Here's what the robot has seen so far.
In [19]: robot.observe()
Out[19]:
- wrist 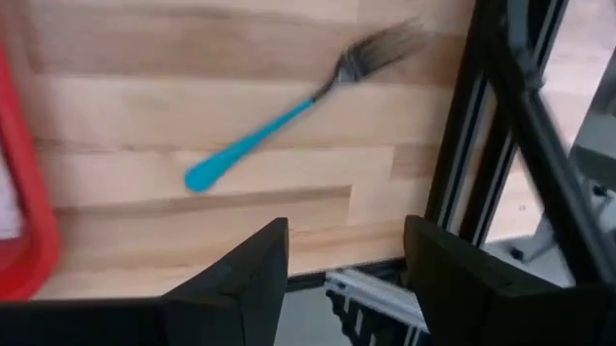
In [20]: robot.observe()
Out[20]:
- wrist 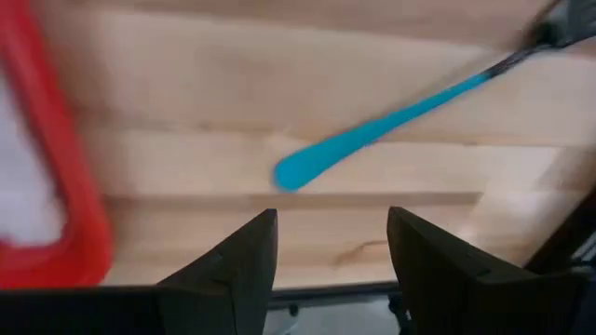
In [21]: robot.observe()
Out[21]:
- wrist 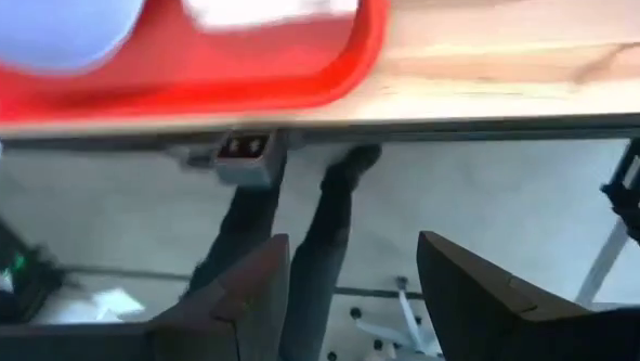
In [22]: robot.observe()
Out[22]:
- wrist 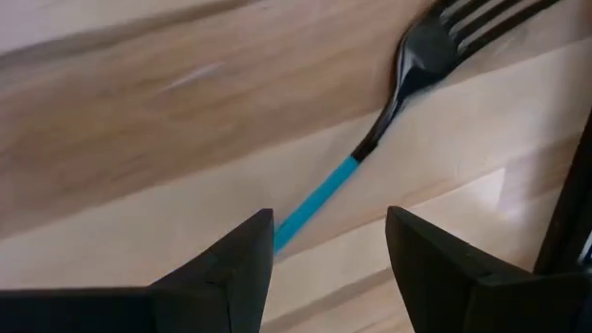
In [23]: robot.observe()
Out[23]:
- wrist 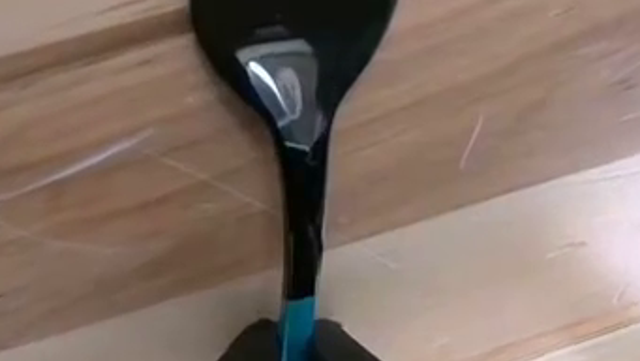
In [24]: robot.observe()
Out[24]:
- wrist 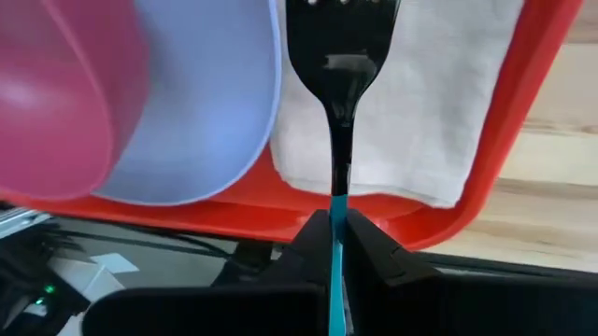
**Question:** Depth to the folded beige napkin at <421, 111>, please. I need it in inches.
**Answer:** 6.5

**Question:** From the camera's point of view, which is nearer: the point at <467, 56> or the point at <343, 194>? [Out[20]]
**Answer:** point at <467, 56>

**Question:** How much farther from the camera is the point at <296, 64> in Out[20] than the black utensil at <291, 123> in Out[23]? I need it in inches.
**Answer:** 2.5

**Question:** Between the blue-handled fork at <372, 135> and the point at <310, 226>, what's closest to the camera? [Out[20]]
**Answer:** blue-handled fork at <372, 135>

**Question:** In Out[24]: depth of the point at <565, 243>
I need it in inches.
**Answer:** 9.0

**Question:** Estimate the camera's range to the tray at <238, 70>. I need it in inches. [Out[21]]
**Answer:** 11.0

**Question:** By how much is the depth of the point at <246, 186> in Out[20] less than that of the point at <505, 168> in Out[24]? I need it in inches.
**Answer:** 1.1

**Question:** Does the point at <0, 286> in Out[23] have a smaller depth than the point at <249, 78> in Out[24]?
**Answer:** yep

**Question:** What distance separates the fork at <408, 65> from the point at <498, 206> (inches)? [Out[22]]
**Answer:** 4.5

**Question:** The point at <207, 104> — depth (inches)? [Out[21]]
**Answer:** 11.1

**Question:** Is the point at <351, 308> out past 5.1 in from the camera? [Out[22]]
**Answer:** yep

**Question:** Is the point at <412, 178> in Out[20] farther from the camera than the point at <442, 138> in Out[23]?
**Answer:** yep

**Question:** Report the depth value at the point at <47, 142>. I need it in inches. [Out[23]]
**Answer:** 2.3

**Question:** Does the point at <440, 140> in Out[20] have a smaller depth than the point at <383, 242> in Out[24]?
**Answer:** nope

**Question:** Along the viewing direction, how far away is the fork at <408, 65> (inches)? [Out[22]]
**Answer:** 4.1

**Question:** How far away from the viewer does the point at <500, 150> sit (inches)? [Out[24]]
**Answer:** 6.3

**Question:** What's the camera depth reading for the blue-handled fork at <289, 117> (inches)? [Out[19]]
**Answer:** 9.6

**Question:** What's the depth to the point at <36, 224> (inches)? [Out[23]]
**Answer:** 2.4

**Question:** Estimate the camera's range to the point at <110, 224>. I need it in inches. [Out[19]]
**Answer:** 9.3

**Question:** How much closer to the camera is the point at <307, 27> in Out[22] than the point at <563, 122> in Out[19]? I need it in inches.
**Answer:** 10.1

